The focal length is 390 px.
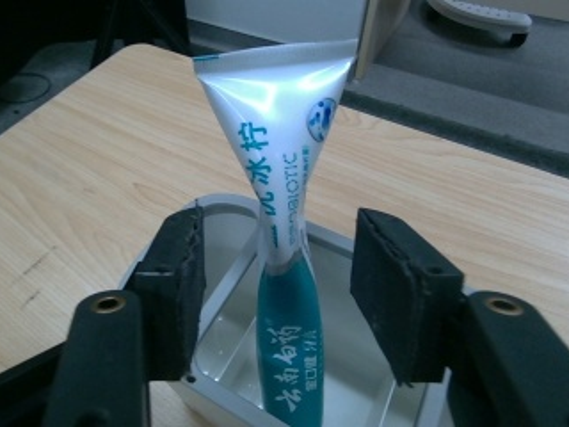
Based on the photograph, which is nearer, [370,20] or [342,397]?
[342,397]

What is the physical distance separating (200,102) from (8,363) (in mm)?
279

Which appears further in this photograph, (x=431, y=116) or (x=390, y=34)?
(x=390, y=34)

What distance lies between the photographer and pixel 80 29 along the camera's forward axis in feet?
4.600

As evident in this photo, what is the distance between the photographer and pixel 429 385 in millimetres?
116

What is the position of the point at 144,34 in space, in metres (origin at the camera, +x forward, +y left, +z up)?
(1.282, 0.481, 0.615)

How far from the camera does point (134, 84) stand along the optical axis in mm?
406

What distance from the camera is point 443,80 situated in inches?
56.50

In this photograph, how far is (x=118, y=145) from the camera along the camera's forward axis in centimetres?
34.8

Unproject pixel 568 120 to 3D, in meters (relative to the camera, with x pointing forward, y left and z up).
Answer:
(1.320, -0.898, 0.298)

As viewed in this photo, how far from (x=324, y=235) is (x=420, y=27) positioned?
1774 mm

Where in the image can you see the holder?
(226, 354)

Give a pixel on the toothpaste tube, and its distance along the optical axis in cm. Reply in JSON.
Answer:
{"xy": [280, 214], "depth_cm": 9.3}

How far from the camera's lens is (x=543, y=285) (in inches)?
10.99

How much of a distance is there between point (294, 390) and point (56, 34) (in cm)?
163.2

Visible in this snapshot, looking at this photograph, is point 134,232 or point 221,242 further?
point 134,232

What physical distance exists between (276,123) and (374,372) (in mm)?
181

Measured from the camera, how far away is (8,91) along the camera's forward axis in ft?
4.562

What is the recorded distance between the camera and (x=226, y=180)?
0.326 meters
